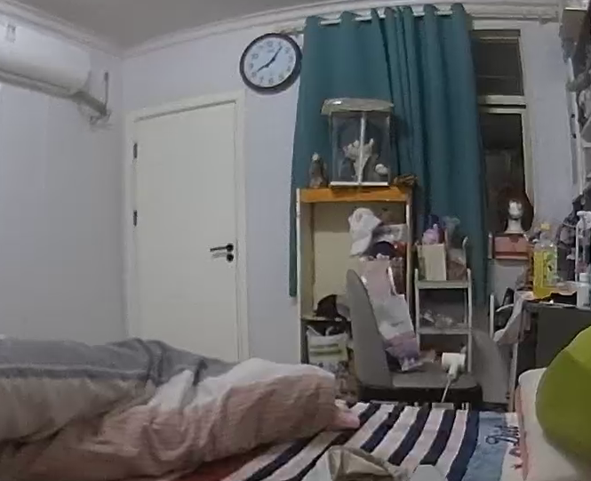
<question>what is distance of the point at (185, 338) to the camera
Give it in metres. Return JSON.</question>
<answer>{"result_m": 3.64}</answer>
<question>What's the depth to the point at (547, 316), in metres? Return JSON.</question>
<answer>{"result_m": 1.43}</answer>
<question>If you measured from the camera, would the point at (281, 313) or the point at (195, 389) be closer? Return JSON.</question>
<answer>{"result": "point at (195, 389)"}</answer>
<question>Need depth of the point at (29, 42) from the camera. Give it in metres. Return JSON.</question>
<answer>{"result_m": 2.82}</answer>
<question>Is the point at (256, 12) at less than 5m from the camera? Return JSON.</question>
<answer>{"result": true}</answer>
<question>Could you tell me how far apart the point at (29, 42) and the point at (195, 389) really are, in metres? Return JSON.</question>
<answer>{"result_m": 2.68}</answer>
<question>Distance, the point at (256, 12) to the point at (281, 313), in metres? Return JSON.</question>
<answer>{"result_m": 2.03}</answer>
